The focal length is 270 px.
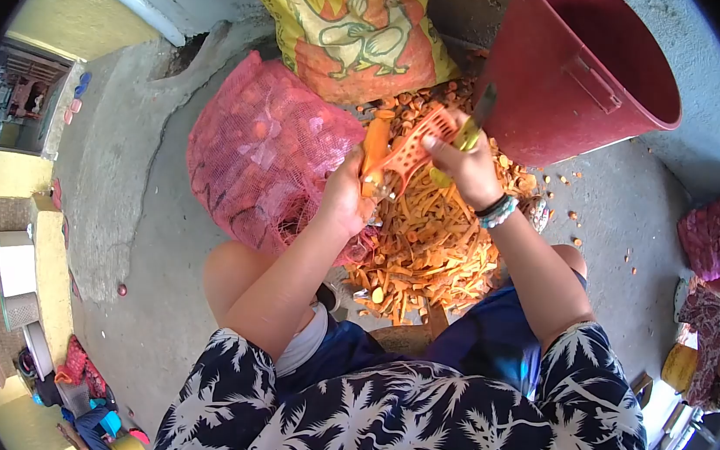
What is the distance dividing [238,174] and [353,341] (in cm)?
49.1

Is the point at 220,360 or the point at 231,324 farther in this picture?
the point at 231,324

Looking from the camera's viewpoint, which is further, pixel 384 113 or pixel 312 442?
pixel 384 113

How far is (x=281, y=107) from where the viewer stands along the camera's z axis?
0.616m

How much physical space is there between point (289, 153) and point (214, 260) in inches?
13.82

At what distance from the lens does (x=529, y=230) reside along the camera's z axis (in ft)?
0.839

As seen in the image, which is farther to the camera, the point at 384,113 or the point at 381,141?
the point at 384,113

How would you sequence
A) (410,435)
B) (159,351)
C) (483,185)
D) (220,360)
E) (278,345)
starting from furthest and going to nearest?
(159,351), (278,345), (483,185), (220,360), (410,435)

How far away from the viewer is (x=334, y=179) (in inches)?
11.77

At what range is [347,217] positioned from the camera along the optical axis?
0.991 ft

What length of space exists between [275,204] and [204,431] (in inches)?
23.89

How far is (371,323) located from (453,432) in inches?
24.72

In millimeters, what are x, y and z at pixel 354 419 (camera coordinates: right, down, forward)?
(-4, 155, 173)

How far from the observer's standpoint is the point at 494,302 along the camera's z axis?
36.3 centimetres

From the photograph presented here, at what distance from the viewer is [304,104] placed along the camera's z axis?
2.064ft

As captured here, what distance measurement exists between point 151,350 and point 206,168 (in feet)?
3.556

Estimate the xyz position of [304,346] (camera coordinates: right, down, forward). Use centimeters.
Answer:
(-7.6, 16.7, 33.7)

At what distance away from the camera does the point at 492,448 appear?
0.410 ft

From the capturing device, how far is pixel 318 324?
0.377 metres

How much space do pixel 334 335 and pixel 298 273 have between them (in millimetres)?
155

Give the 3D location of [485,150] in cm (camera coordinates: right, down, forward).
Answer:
(13.8, -8.4, 26.4)

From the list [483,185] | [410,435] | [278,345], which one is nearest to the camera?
[410,435]

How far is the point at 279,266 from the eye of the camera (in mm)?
295
